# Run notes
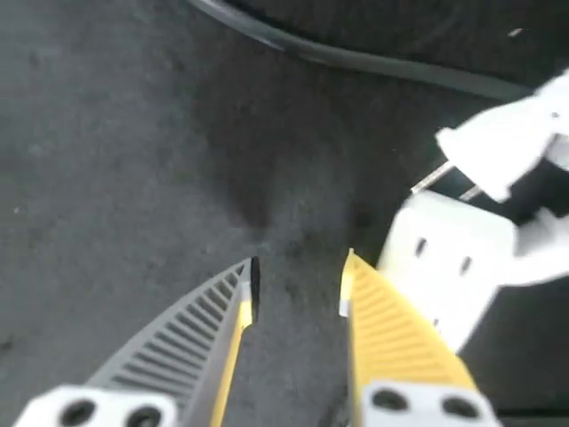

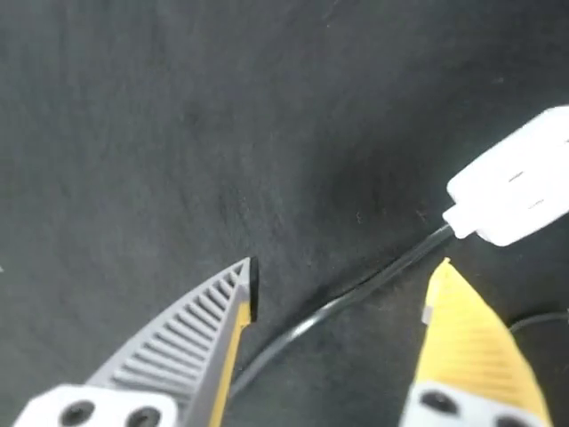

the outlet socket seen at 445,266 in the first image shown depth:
11.3 centimetres
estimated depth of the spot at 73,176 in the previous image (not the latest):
12.8 centimetres
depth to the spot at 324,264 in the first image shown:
13.9 centimetres
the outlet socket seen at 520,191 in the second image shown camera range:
14.0 centimetres
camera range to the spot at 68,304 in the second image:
18.0 centimetres
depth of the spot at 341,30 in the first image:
10.8 centimetres
